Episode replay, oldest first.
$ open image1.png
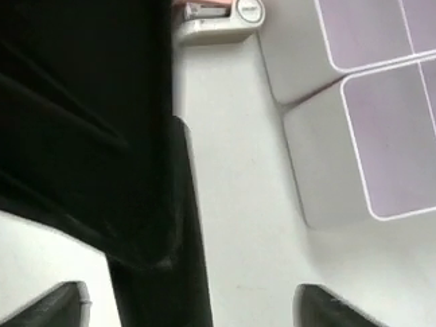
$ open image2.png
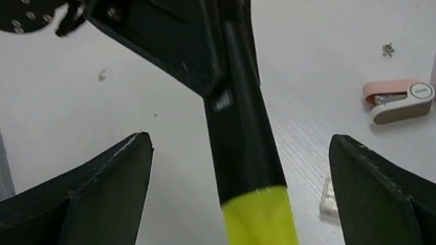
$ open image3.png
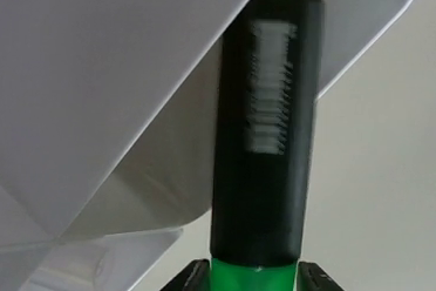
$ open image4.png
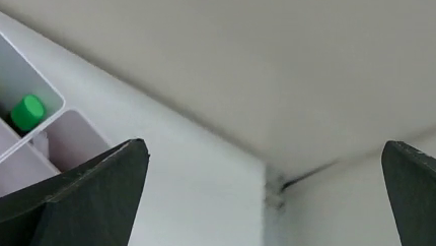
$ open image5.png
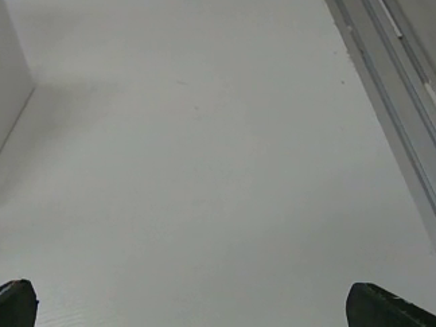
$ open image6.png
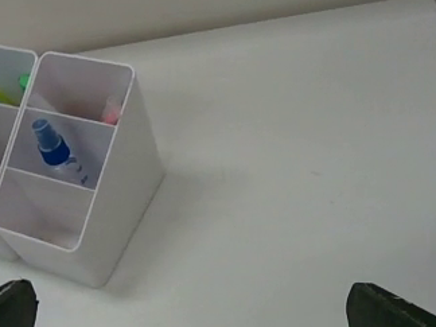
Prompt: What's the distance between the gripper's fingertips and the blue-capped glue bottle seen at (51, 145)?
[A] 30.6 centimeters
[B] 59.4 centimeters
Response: [A] 30.6 centimeters

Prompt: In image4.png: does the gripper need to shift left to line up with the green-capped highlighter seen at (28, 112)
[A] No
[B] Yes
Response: [B] Yes

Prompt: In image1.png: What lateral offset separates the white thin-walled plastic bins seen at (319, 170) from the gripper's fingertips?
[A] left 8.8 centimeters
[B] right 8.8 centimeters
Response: [B] right 8.8 centimeters

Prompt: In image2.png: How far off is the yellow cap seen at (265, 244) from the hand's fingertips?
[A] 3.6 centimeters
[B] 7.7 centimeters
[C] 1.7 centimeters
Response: [A] 3.6 centimeters

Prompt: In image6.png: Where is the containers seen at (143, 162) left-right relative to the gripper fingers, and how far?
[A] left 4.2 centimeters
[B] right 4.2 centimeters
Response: [A] left 4.2 centimeters

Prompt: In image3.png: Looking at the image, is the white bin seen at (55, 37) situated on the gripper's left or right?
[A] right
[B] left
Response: [B] left

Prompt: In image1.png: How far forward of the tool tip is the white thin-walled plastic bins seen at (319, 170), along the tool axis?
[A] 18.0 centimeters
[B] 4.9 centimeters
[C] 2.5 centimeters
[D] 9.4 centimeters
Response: [A] 18.0 centimeters

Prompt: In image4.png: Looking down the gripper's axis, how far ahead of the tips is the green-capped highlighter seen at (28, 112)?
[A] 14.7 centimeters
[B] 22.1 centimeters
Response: [A] 14.7 centimeters

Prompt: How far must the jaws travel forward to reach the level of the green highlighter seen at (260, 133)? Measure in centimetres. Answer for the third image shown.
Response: 0.5 centimeters

